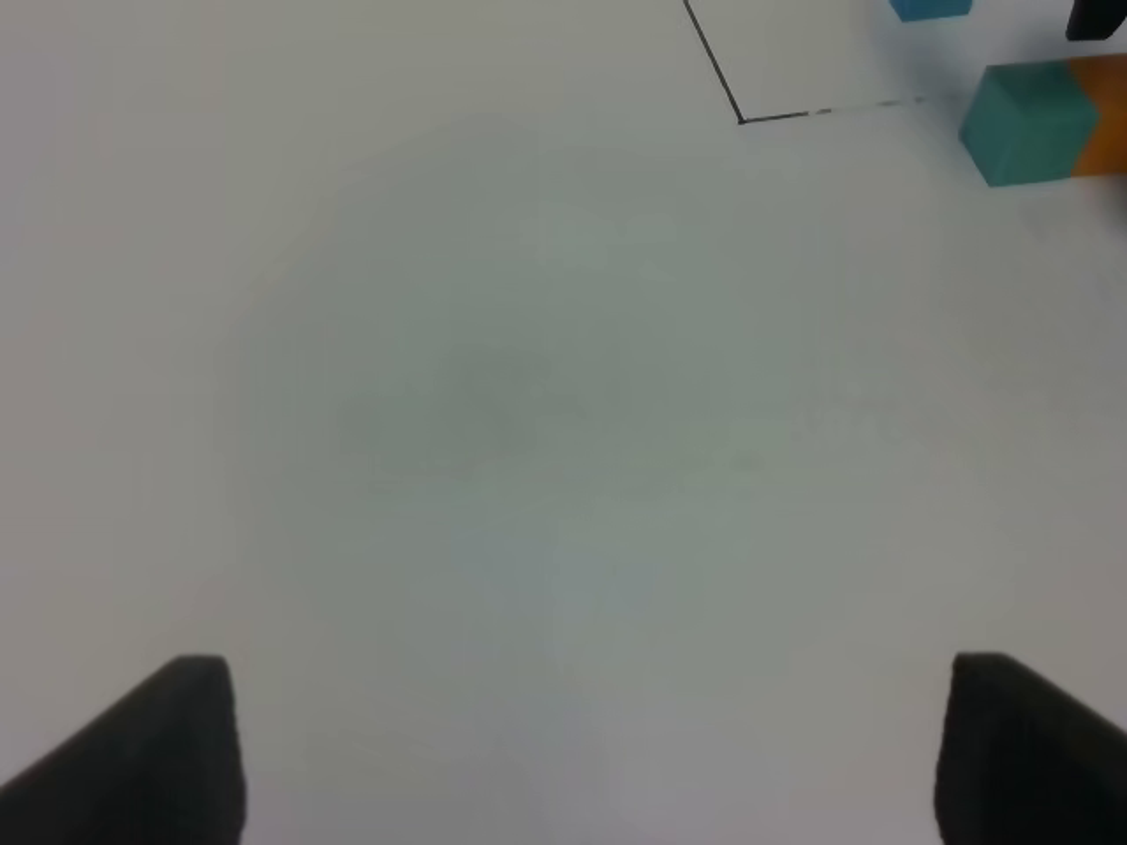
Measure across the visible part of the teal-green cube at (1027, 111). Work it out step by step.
True size ≈ 5.6 cm
Edges: (1024, 63), (1033, 181)
Size in the image = √((1033 − 1024)² + (181 − 63)²) = 118 px
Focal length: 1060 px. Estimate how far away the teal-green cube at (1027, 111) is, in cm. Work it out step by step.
Distance = focal length × true size / size in the image = 1060 × 5.6 / 118 = 50.3 cm
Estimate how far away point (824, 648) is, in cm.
37.7
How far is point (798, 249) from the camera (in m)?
0.493
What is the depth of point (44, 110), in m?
0.513
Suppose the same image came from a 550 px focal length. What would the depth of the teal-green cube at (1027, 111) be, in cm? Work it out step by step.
Distance = focal length × true size / size in the image = 550 × 5.6 / 118 = 26.1 cm
